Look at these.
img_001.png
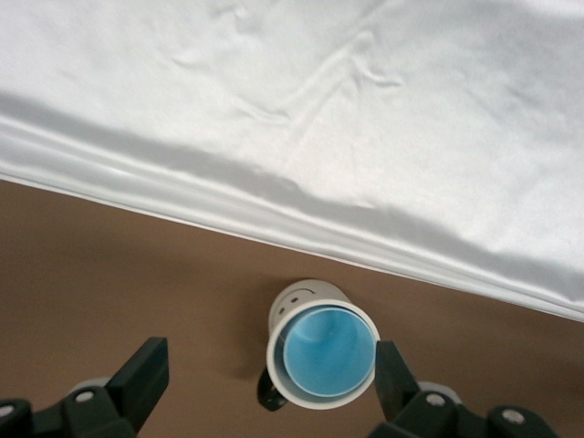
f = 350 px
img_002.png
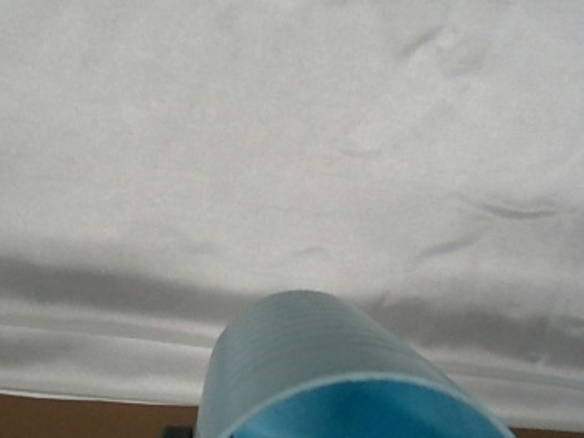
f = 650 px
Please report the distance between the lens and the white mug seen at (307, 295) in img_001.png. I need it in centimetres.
30.9
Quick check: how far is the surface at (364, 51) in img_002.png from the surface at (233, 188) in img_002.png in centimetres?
9.9
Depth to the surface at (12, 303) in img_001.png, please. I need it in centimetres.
34.0
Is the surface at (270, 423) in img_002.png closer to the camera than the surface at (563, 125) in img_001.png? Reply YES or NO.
YES.
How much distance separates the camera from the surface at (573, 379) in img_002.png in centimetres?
36.5
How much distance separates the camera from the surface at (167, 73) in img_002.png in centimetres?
33.9
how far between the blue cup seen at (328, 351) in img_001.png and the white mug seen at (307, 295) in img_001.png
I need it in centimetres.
7.9
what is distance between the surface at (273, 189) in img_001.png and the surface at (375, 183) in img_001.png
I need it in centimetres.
10.4
